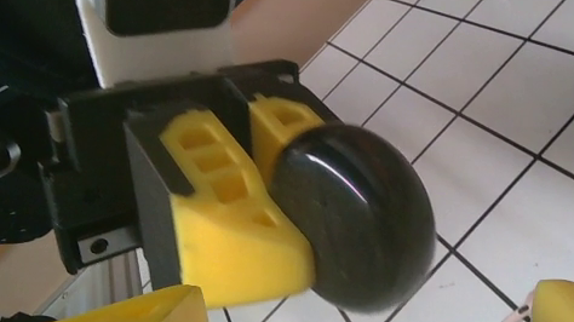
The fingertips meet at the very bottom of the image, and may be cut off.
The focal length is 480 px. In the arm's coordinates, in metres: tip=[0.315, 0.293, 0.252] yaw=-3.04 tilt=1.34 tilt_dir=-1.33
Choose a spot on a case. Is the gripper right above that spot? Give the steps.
Case: pixel (357, 214)
Spot straight below the gripper: below the image
Offset right in the image ~ 0.001 m
Offset up in the image ~ 0.019 m
Image right, in the arm's axes = (cos(yaw), sin(yaw)) = (cos(-3.04), sin(-3.04)) = (-0.995, -0.101)
Image up, in the arm's axes = (-sin(yaw), cos(yaw)) = (0.101, -0.995)
Move = offset right * image right + offset up * image up = 0.001 * (-0.995, -0.101) + 0.019 * (0.101, -0.995) = (0.001, -0.019) m
Target = tip + move = (0.315, 0.293) + (0.001, -0.019) = (0.316, 0.274) m
Distance to move = sqrt(0.001**2 + (-0.019)**2) = 0.019 m
Lined up (within 0.02 m)? 0.019 < 0.02, so yes
